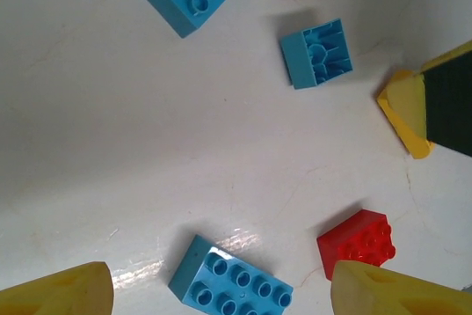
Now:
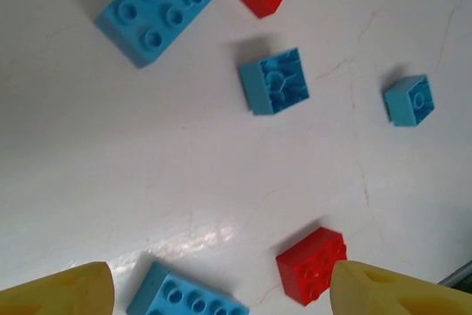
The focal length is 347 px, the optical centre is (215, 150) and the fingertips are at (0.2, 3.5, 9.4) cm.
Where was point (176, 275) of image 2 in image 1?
[219, 248]
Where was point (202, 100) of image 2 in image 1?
[244, 72]
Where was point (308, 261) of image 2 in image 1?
[351, 242]
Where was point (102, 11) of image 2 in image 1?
out of view
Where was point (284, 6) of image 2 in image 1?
out of view
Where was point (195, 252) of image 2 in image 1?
[237, 227]
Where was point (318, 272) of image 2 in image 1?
[363, 253]
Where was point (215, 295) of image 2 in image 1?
[259, 270]
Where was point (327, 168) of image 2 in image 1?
[368, 148]
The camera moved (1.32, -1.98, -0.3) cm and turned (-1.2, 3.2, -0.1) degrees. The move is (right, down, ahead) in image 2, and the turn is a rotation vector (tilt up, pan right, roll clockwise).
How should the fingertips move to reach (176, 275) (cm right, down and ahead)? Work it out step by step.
Match in image 1: (219, 248)
Lens distortion: small
Corrected for the turn = (219, 248) rotated by (1.2, -3.2, 0.1) degrees = (199, 240)
Shift in y = 240 - 275 = -35 px
Pixels from centre = 240 - 150 = 90 px
Depth = (focal length * move down - pixels from centre * move ahead) / shift = (347 * (-1.98) - 90 * (-0.3)) / (-35) = (-687.06 - (-27)) / (-35) = -660.06 / (-35) = 18.9 cm
Right of the camera = (x - centre x) * depth / focal length = (176 - 215) * 18.9 / 347 = -2.1 cm
Down from the camera = (y - centre y) * depth / focal length = (275 - 150) * 18.9 / 347 = 6.8 cm
Offset = (right, down, depth) - fingertips = (-2.1, 6.8, 18.9) - (0.2, 3.5, 9.4) = (-2.3, 3.3, 9.5) cm
Would closing now pinch that exact spot? no
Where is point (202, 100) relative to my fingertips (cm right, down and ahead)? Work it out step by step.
Match in image 1: (244, 72)
Lens distortion: small
Corrected for the turn = (244, 72) rotated by (1.2, -3.2, 0.1) degrees = (225, 65)
Shift in y = 65 - 100 = -35 px
Pixels from centre = 65 - 150 = -85 px
Depth = (focal length * move down - pixels from centre * move ahead) / shift = (347 * (-1.98) - (-85) * (-0.3)) / (-35) = (-687.06 - 25.5) / (-35) = -712.56 / (-35) = 20.4 cm
Right of the camera = (x - centre x) * depth / focal length = (202 - 215) * 20.4 / 347 = -0.8 cm
Down from the camera = (y - centre y) * depth / focal length = (100 - 150) * 20.4 / 347 = -2.9 cm
Offset = (right, down, depth) - fingertips = (-0.8, -2.9, 20.4) - (0.2, 3.5, 9.4) = (-1.0, -6.4, 11.0) cm
Would closing now pinch that exact spot? no
